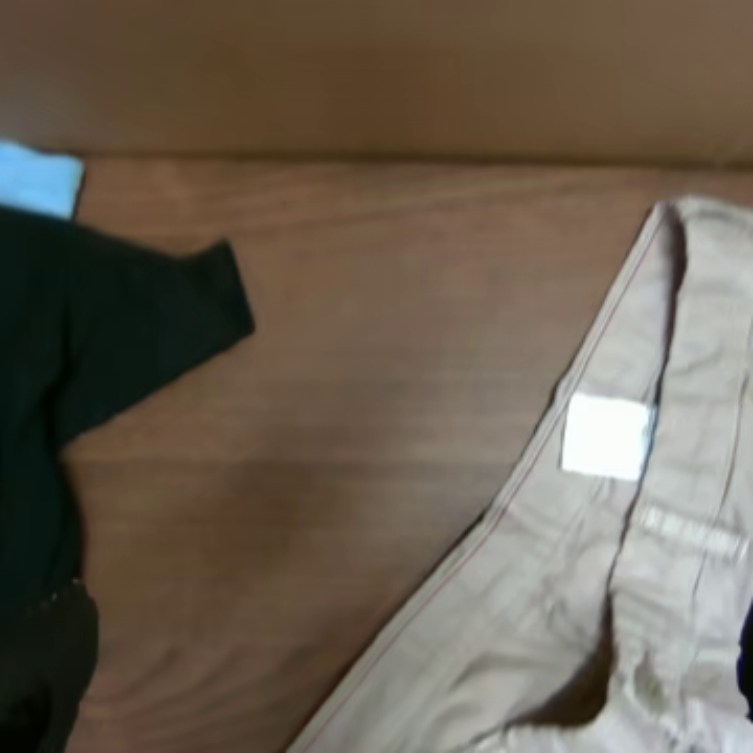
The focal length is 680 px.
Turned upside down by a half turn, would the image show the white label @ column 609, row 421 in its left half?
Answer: Yes
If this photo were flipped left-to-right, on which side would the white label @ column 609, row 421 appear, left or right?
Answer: Left
